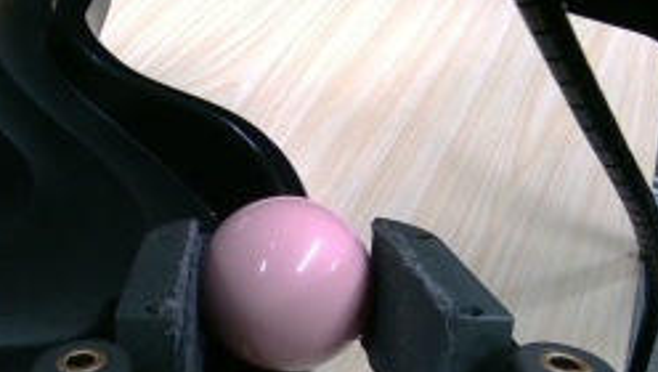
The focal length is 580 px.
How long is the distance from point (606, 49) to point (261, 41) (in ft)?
0.796

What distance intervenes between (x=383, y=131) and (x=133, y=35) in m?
0.178

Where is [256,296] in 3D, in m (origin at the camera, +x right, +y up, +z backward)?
(-0.011, -0.017, -0.088)

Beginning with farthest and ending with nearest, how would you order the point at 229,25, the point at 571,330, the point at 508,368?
1. the point at 229,25
2. the point at 571,330
3. the point at 508,368

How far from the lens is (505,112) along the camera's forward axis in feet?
1.234

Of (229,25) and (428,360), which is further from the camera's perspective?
(229,25)

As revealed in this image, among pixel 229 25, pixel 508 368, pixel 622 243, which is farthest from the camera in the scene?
pixel 229 25

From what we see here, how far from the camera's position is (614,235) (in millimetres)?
318

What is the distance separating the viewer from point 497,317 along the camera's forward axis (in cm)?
7.5

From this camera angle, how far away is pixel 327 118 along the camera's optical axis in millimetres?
347

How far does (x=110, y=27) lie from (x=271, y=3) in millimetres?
118

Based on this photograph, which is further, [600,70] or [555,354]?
[600,70]

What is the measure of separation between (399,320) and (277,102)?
0.273 metres

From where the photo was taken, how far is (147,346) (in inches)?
2.68

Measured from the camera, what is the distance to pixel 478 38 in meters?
0.432

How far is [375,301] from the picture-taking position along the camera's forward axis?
0.100 metres

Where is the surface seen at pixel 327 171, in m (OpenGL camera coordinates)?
(-0.002, 0.007, -0.316)

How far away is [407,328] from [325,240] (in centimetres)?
1.9

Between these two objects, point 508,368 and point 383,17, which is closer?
point 508,368

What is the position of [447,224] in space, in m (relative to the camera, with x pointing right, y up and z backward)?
(0.058, -0.020, -0.303)

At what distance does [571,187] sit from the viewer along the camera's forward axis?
0.338m

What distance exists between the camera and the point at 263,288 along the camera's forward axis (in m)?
0.088
